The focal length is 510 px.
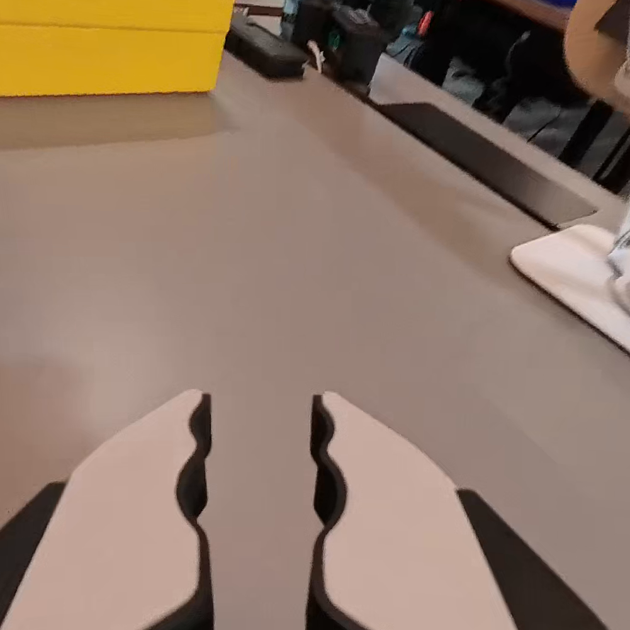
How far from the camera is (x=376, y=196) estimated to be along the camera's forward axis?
48.4cm

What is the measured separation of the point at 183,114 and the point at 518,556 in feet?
1.630

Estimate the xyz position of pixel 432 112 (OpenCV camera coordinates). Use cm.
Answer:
(13.6, -22.9, 70.4)

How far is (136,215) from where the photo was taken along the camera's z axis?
1.172 ft

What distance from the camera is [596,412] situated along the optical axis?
334mm

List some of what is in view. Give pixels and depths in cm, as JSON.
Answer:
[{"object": "grey table", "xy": [117, 247], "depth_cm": 32.4}]

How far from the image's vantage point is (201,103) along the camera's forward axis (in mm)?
529

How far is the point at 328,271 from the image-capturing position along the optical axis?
371 mm

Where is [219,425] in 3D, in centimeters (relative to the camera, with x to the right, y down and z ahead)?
(-4.7, 5.6, 23.9)

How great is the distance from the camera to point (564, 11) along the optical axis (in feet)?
5.750

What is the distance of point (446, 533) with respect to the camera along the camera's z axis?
3.22 inches

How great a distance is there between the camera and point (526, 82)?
1856mm
